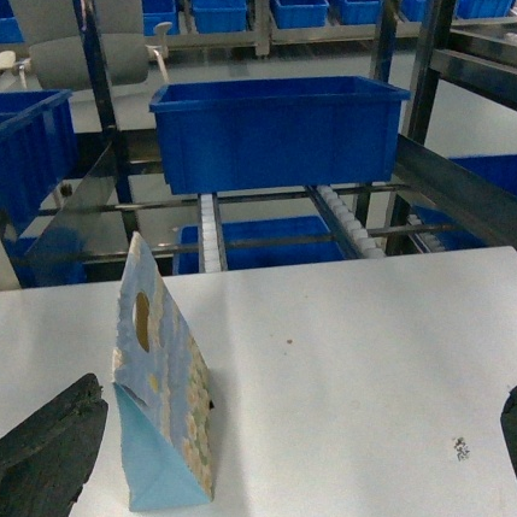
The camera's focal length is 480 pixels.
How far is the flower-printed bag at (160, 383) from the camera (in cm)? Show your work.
Real span ≈ 17.5 cm
Edges: (146, 245), (174, 505)
Apparent span = √((174 - 146)² + (505 - 245)²) = 262 px
Distance = focal length · real span / apparent span = 480 · 17.5 / 262 = 32.1 cm
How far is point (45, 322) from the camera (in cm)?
48.3
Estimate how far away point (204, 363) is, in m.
0.423
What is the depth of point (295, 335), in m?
0.459
